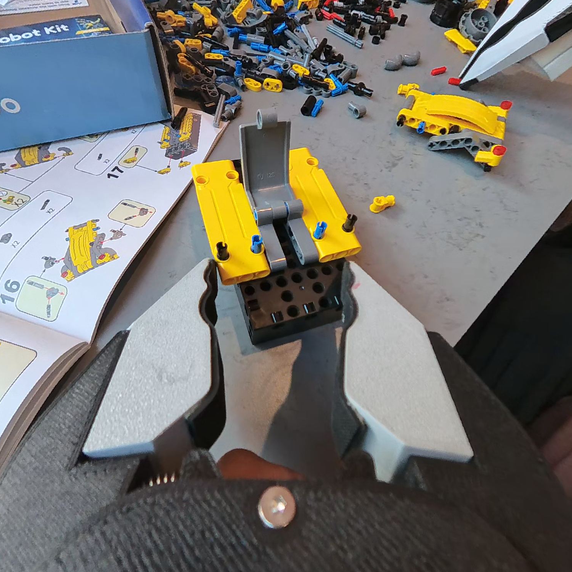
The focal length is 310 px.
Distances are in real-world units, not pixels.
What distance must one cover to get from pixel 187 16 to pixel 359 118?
0.187 m

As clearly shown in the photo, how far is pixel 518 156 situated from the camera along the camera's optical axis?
0.834ft

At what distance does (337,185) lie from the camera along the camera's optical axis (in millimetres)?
218

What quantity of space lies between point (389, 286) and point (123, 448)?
159 millimetres

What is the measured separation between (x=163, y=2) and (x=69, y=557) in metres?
0.397

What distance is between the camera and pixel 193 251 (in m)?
0.180

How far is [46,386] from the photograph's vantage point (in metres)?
0.128

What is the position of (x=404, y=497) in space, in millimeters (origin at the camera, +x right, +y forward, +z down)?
(20, 51, 35)

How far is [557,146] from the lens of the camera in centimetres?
26.6

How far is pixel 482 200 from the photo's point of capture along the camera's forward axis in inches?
8.93

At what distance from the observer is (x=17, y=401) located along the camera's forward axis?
117 millimetres

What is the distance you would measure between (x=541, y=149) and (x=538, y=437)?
230mm

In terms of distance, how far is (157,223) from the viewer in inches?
7.00

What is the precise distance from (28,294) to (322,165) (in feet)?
0.634

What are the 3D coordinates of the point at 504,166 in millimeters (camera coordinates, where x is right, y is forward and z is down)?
(171, 247, -93)

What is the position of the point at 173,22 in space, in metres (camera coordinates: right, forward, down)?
(-0.103, 0.285, -0.241)

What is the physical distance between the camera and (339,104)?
260mm

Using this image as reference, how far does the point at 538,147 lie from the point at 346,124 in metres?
0.163
